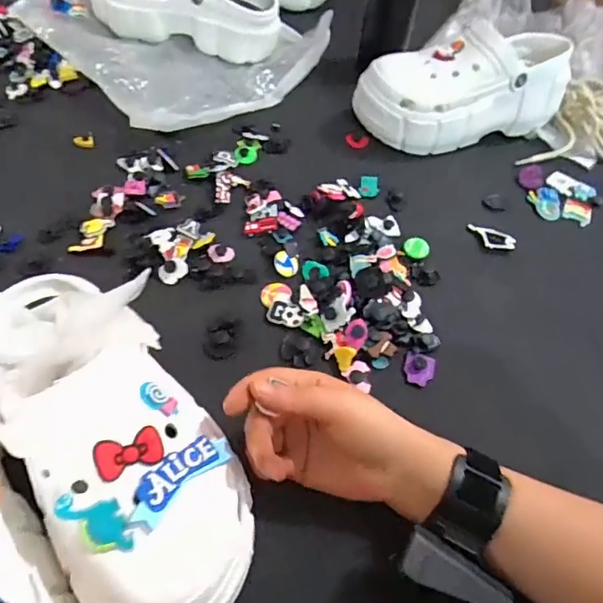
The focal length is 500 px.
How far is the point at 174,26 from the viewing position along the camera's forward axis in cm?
65.1

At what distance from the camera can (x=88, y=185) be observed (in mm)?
515

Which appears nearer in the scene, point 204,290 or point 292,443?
point 292,443

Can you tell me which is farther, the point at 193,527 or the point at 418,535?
the point at 418,535

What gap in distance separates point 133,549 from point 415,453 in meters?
0.164

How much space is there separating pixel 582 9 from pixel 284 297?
0.692m

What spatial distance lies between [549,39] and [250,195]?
1.300ft

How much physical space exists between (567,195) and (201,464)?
493 mm

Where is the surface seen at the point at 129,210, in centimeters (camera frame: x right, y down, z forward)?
(-17.0, -9.0, 49.0)

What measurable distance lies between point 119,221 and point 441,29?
550 millimetres

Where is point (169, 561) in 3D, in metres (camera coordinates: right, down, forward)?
(-0.066, 0.130, 0.248)

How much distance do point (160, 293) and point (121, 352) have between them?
0.544 feet

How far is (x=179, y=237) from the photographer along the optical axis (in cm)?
46.9

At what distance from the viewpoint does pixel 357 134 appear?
1.920ft

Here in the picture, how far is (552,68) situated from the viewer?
1.794 ft

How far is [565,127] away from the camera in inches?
23.64

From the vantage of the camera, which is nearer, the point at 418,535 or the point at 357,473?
the point at 418,535

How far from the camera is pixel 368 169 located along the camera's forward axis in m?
0.553

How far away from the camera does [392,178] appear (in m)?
0.558

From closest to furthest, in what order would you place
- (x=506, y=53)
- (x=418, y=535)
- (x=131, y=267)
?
(x=418, y=535) < (x=131, y=267) < (x=506, y=53)

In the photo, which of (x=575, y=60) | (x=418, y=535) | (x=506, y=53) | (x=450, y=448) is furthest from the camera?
(x=575, y=60)

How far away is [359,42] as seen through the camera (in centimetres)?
65.1

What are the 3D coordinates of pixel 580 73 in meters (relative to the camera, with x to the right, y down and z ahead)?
(0.369, -0.301, 0.655)
